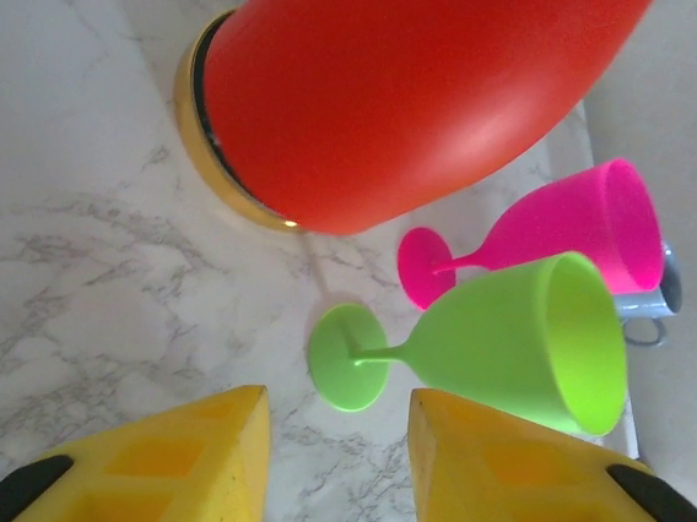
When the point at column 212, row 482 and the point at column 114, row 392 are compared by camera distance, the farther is the point at column 114, row 392.
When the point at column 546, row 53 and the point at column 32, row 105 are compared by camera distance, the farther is the point at column 32, row 105.
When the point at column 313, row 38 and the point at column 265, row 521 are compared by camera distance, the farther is the point at column 265, row 521.
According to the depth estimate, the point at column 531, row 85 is 10 cm from the camera.
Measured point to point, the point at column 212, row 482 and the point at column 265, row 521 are 25 cm apart.
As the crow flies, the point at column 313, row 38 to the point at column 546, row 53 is 5 cm.
